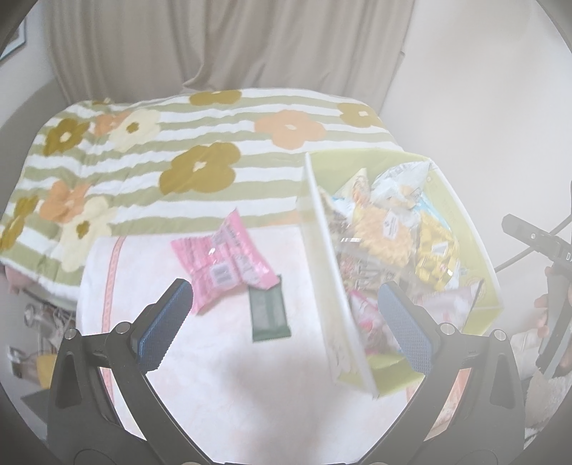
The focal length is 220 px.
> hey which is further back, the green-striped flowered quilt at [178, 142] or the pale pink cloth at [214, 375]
The green-striped flowered quilt.
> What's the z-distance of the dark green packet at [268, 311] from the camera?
About 279 millimeters.
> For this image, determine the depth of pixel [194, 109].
About 857 millimeters.
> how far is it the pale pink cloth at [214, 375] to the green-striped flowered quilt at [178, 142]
About 781 millimeters.
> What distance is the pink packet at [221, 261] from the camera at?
About 258 millimeters.
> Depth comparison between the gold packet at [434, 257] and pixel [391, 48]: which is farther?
Pixel [391, 48].
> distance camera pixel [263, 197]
About 626 millimeters.
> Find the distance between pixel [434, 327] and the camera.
About 63 millimeters.
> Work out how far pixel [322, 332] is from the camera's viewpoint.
About 273 millimeters.
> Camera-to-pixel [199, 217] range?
About 555 millimeters.
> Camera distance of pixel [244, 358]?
About 242 millimeters.
